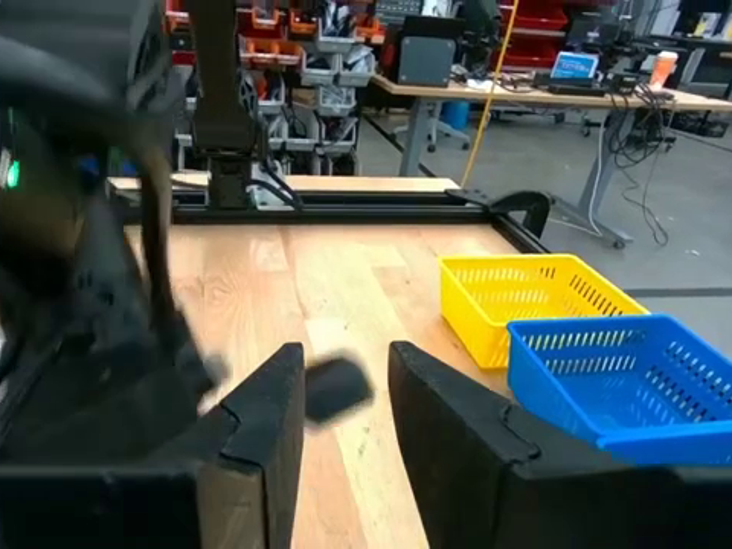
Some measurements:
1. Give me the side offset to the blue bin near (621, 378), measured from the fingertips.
Roughly 264 millimeters right.
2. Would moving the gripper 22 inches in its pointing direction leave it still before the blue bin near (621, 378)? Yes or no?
no
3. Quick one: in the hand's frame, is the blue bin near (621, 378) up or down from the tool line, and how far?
It's 170 millimeters down in the gripper's frame.
